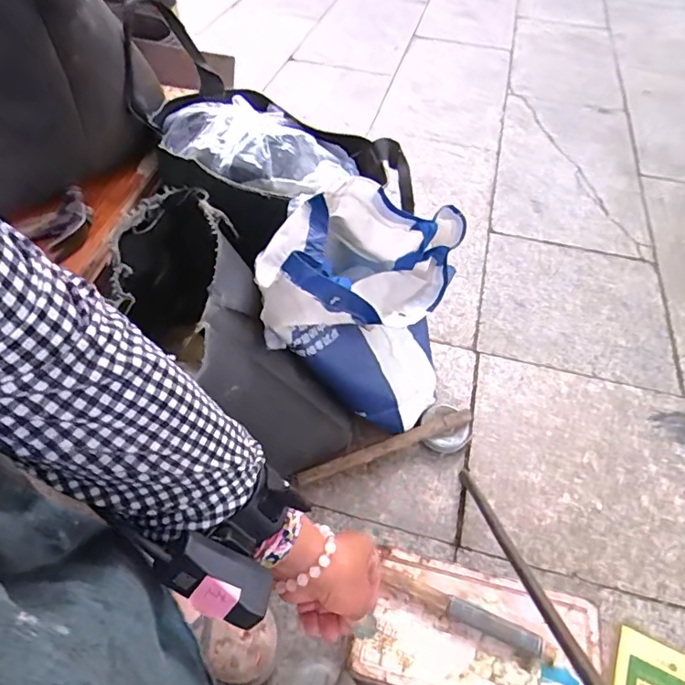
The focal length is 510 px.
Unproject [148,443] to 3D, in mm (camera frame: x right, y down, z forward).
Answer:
(-100, 52, 263)

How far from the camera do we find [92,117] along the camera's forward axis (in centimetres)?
58.0

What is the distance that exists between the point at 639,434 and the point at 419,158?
0.710 metres

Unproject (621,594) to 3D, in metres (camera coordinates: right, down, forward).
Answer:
(0.291, 0.262, 0.539)

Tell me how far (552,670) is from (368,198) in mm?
482

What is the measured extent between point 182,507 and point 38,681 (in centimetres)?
12.3

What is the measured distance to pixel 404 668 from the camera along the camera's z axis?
457 millimetres

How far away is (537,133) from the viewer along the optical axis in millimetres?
1117

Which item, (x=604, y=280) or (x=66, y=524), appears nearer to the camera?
(x=66, y=524)

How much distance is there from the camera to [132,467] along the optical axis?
0.263 m

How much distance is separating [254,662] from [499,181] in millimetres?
871

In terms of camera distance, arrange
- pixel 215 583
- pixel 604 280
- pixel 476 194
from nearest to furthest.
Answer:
1. pixel 215 583
2. pixel 604 280
3. pixel 476 194

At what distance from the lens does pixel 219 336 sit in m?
0.463

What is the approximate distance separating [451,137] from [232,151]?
65.4 cm

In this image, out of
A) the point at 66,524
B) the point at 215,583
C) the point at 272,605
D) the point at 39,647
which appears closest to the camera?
the point at 39,647

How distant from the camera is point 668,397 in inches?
26.85

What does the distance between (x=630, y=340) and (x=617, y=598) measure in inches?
14.04

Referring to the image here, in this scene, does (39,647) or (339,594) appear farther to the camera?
(339,594)

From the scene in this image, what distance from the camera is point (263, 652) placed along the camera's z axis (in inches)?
18.60

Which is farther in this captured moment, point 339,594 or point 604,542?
point 604,542

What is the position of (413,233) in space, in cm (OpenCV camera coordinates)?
(7.7, -11.7, 54.8)

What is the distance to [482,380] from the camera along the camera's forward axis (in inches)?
27.87

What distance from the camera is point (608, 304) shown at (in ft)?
2.572
